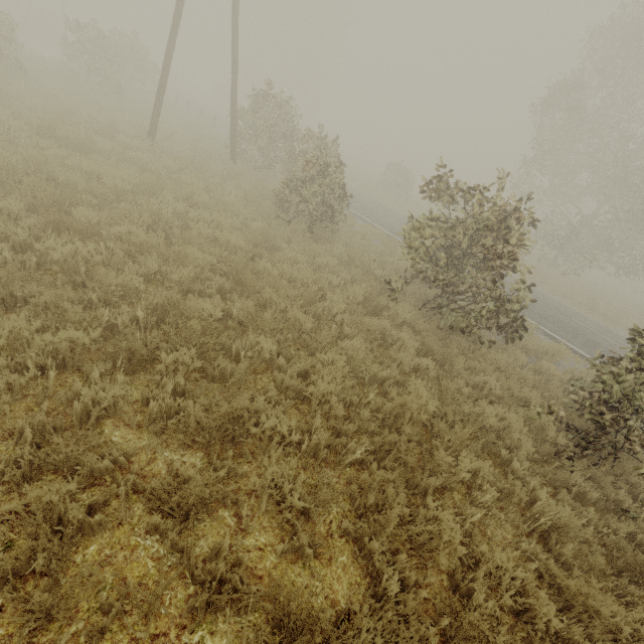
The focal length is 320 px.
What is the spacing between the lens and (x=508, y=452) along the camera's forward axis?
4.90m

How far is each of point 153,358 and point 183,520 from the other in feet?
6.67

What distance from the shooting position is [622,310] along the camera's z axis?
20656mm

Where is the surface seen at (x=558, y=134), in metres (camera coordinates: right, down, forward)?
(15.64, -12.38, 21.25)

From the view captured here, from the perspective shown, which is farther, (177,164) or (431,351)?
(177,164)

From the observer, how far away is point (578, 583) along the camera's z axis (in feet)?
10.5

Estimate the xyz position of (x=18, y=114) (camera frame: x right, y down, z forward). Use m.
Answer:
(-8.70, -5.96, 9.23)

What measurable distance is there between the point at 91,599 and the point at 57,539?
515 mm

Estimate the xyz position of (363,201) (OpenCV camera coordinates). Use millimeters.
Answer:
(2515, -7241, 19391)

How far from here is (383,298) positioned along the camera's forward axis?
7.50 m

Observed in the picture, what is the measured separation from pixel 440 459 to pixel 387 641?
1960 mm

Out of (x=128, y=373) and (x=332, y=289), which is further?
(x=332, y=289)

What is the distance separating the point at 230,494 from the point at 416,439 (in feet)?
8.62

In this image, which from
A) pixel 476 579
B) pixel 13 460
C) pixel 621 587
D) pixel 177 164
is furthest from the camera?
pixel 177 164

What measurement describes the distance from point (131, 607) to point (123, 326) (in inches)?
113

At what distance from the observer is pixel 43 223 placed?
200 inches

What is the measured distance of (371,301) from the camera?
738 centimetres

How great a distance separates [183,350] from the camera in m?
3.85

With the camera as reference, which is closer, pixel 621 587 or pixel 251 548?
pixel 251 548

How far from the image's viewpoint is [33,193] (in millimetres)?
5848

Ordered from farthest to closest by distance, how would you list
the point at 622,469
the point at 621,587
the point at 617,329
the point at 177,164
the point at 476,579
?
the point at 617,329
the point at 177,164
the point at 622,469
the point at 621,587
the point at 476,579

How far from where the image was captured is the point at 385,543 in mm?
2932

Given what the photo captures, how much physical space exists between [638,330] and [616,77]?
88.9 ft
